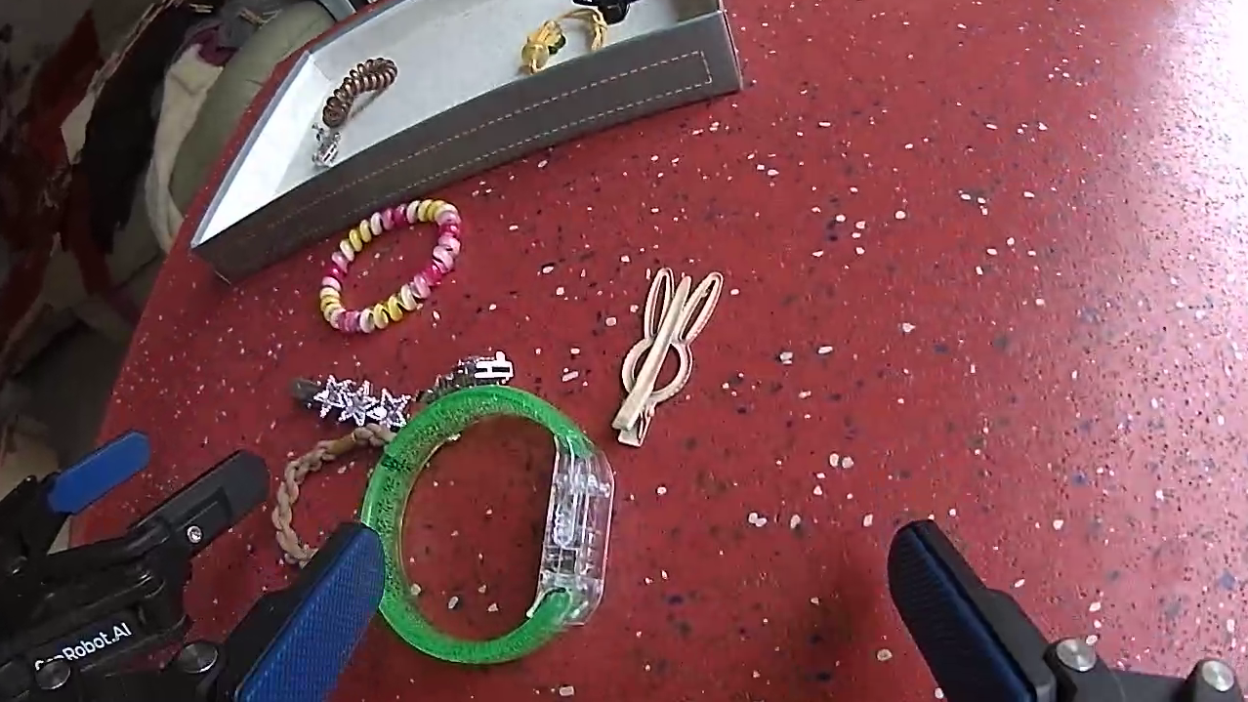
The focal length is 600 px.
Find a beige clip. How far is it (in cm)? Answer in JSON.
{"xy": [665, 350], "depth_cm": 16.5}
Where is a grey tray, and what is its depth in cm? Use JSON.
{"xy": [494, 121], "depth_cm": 21.8}
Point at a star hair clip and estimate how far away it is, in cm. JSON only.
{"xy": [353, 402], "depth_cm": 18.9}
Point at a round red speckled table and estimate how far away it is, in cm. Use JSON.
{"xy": [992, 276], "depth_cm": 14.4}
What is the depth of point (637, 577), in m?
0.14
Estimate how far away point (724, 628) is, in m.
0.13
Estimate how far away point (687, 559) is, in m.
0.14
